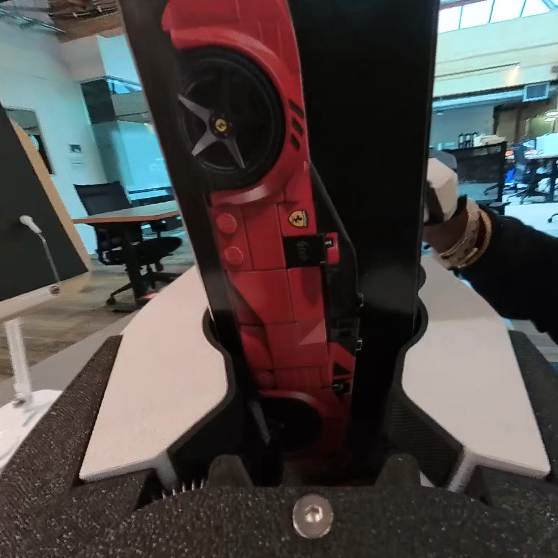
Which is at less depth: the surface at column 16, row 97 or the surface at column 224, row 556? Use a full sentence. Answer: Of the surface at column 16, row 97 and the surface at column 224, row 556, the lower depth value goes to the surface at column 224, row 556.
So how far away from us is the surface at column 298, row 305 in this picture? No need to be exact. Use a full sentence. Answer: Seen from the camera, the surface at column 298, row 305 lies at a depth of 8 cm.
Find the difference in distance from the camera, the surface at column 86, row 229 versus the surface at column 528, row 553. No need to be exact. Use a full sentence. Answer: The surface at column 86, row 229 is more remote from the camera than the surface at column 528, row 553 by 515 cm.
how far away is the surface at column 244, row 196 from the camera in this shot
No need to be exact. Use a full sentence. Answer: From where the picture was taken, the surface at column 244, row 196 is about 7 cm away.
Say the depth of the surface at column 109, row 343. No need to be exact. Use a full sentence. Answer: From the lens, the surface at column 109, row 343 is about 9 cm away.
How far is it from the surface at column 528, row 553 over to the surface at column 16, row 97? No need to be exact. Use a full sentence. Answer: The segment joining the surface at column 528, row 553 and the surface at column 16, row 97 has a length of 599 cm.
